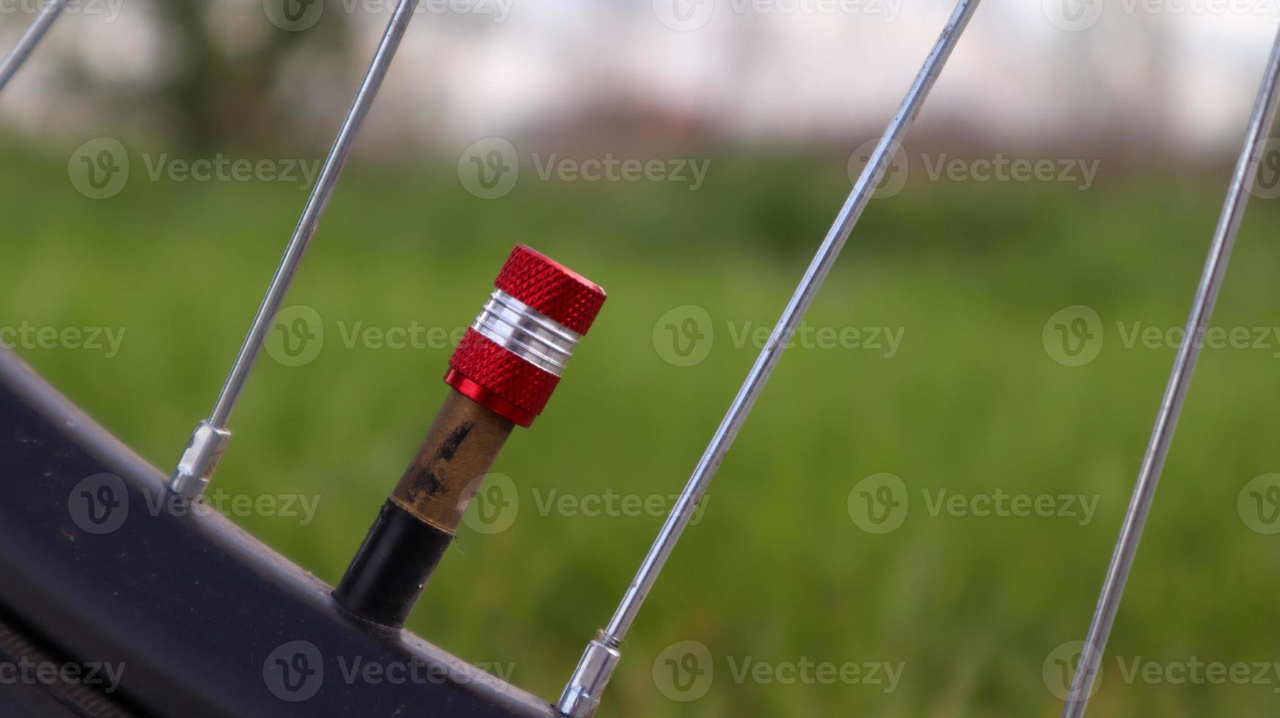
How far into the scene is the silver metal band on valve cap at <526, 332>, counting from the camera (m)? 0.161
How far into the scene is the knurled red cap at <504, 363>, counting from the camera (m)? 0.162
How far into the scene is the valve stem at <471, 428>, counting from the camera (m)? 0.165
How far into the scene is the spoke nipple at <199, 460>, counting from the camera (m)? 0.163
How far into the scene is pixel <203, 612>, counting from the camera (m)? 0.155
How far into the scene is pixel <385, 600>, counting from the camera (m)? 0.163
